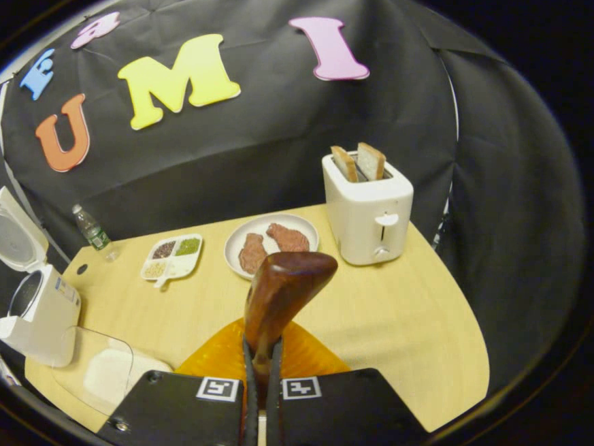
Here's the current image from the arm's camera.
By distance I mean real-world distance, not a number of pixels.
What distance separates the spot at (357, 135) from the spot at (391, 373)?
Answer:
Close to 65.6 centimeters.
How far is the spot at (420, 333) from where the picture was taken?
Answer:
Estimated at 25.7 centimeters.
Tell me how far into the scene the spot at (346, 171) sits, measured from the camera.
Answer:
Roughly 36.8 centimeters.
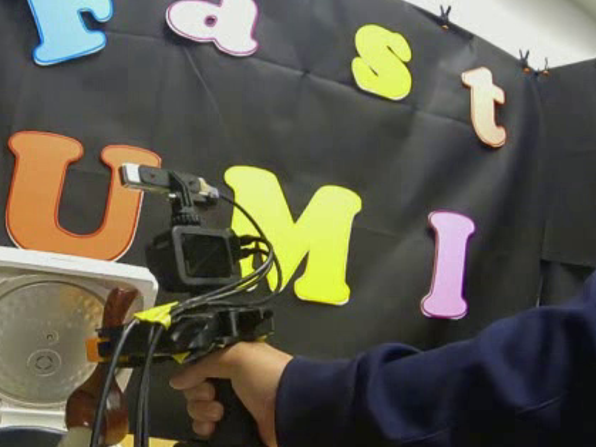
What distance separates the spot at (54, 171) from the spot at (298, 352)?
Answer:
Close to 67.8 centimeters.
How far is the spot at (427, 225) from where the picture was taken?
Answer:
Estimated at 111.5 centimeters.
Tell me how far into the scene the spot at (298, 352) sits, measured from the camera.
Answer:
Roughly 98.8 centimeters.
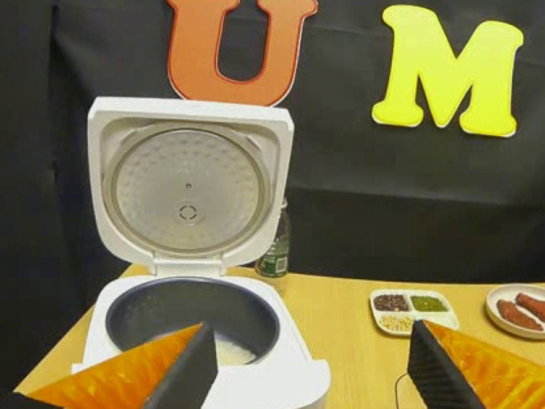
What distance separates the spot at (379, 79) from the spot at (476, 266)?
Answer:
Close to 54.2 centimeters.
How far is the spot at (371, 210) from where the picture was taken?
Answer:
Estimated at 85.8 centimeters.
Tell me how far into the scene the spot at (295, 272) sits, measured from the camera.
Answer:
Roughly 90.0 centimeters.
